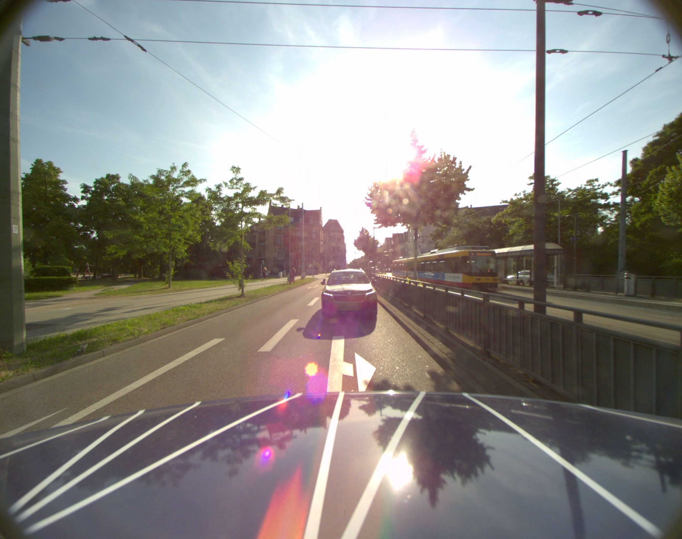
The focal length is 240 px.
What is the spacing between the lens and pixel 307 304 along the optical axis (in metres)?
11.8

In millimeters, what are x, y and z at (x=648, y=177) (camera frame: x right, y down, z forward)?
(28227, -8672, 22037)

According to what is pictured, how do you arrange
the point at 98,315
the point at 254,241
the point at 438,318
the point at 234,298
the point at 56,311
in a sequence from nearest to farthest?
the point at 438,318
the point at 98,315
the point at 56,311
the point at 234,298
the point at 254,241

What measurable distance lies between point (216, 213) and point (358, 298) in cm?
957

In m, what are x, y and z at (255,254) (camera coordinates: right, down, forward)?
(-26.12, -5.23, 71.66)

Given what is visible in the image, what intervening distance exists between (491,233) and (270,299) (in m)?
43.7

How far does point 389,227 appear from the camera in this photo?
928cm

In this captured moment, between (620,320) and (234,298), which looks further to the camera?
(234,298)

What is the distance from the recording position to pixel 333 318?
8057 mm

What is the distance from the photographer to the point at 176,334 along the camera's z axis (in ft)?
21.3

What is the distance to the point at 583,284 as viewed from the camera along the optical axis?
14.0 meters

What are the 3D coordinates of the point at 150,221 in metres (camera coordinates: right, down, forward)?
(-12.38, -3.30, 15.49)

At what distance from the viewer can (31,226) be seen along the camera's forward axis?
70.2 feet

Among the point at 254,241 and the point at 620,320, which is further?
the point at 254,241

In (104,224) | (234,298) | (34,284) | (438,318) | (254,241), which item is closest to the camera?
(438,318)

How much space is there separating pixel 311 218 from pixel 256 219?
5001 centimetres

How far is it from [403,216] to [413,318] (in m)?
4.16

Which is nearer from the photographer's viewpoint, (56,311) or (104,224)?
(56,311)

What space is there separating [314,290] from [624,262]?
27.4 meters

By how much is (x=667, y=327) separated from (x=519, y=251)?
10594 mm

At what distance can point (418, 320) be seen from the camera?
22.0 ft

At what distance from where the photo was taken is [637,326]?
7010mm

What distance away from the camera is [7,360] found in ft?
13.9
